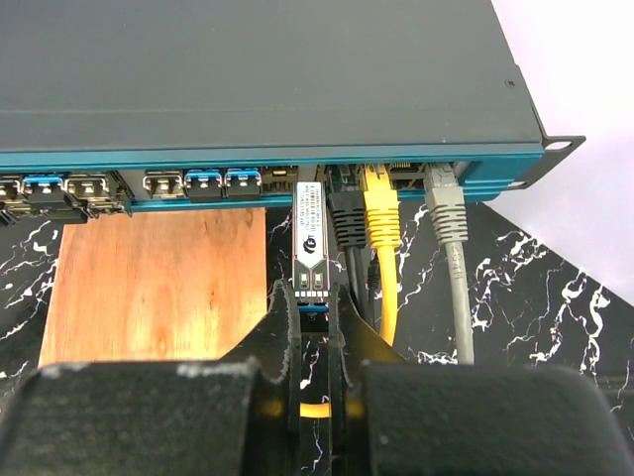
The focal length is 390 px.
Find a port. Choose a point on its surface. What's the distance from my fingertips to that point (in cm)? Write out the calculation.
Where the fingertips would meet: pixel (316, 293), depth ≈ 14.9 cm
Port: pixel (203, 183), depth ≈ 14.4 cm
Ahead = object depth - fingertip depth = 14.4 - 14.9 = -0.5 cm
Right of the fingertips ≈ -4.2 cm
Down from the fingertips ≈ -4.1 cm
Distance = sqrt(ahead^2 + right^2 + down^2) = sqrt((-0.5)^2 + (-4.2)^2 + (-4.1)^2) = 5.9 cm
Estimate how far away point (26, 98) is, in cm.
13.6
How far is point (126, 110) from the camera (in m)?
0.139
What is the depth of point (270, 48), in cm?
15.8
